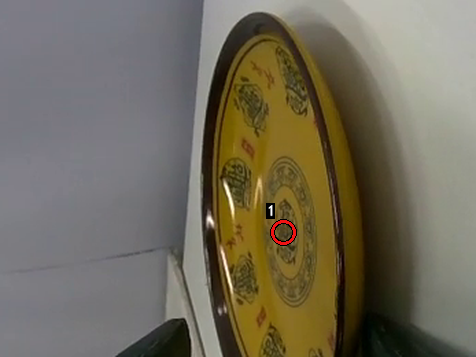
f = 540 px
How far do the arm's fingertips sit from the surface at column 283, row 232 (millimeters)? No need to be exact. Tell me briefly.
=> 66 millimeters in a straight line.
